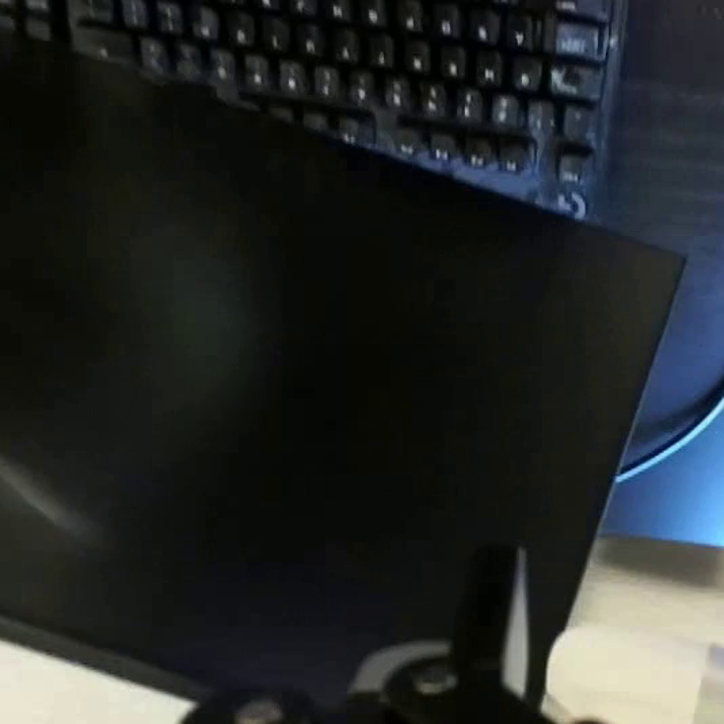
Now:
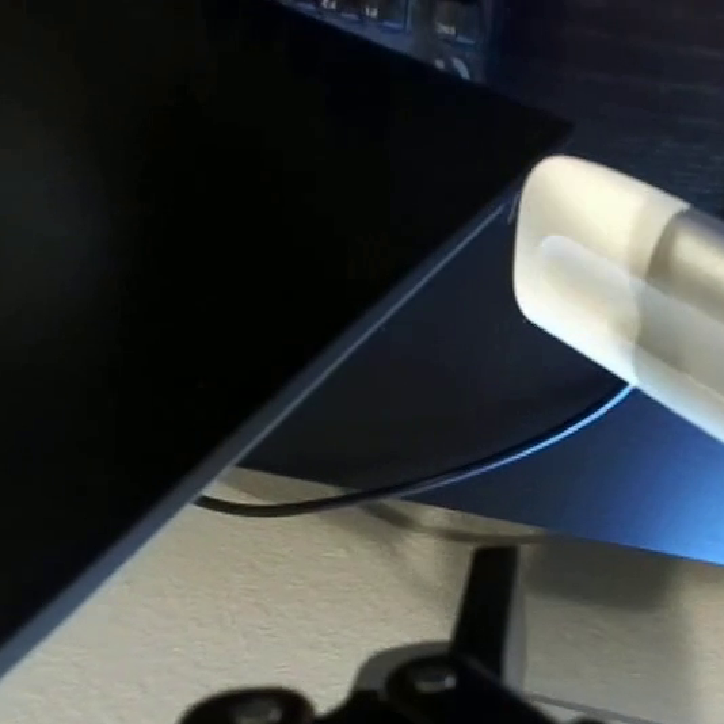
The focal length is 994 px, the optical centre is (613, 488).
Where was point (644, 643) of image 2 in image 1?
[696, 614]
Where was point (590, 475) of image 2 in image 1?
[669, 492]
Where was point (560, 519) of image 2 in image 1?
[644, 528]
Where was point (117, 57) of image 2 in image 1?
[383, 253]
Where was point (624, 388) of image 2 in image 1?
[698, 424]
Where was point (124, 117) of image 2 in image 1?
[413, 307]
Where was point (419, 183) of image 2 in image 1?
[611, 334]
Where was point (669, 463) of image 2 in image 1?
out of view
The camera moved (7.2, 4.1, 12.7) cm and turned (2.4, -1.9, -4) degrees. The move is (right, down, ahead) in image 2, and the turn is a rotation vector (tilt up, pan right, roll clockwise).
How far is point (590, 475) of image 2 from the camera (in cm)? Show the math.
Same point in image 1: (669, 492)
Lens distortion: small
With the camera's turn undone = (669, 492) rotated by (-2.4, 1.9, 4) degrees = (700, 539)
Shift in x = 700 - 590 = 110 px
Pixels from centre = 700 - 613 = 87 px
Depth = (focal length · move right - pixels from centre · move ahead) / shift = (994 · 7.2 - 87 · 12.7) / 110 = (7156.8 - 1104.9) / 110 = 6051.9 / 110 = 55.0 cm
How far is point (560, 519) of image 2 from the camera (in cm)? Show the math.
Same point in image 1: (644, 528)
Lens distortion: small
With the camera's turn undone = (644, 528) rotated by (-2.4, 1.9, 4) degrees = (673, 573)
Shift in x = 673 - 560 = 113 px
Pixels from centre = 673 - 613 = 60 px
Depth = (focal length · move right - pixels from centre · move ahead) / shift = (994 · 7.2 - 60 · 12.7) / 113 = (7156.8 - 762) / 113 = 6394.8 / 113 = 56.6 cm
